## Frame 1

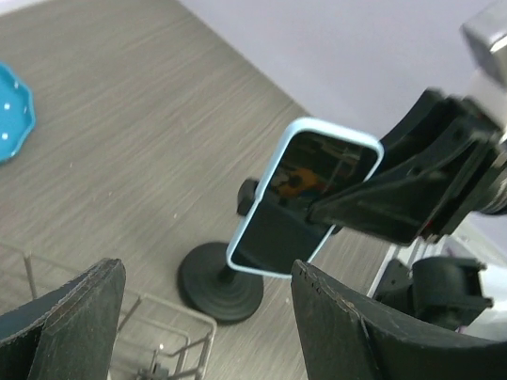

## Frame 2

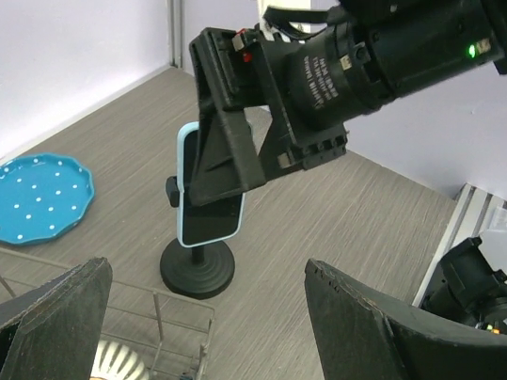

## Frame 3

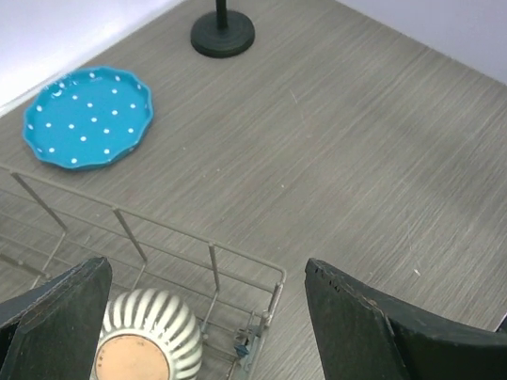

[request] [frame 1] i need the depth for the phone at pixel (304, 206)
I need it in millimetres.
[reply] 289 millimeters, roughly.
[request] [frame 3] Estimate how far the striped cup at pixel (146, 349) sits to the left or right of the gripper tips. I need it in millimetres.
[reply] Should be 49 millimeters left.
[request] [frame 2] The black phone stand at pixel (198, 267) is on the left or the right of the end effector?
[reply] I'm going with left.
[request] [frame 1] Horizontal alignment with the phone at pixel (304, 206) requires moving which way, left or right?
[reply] right
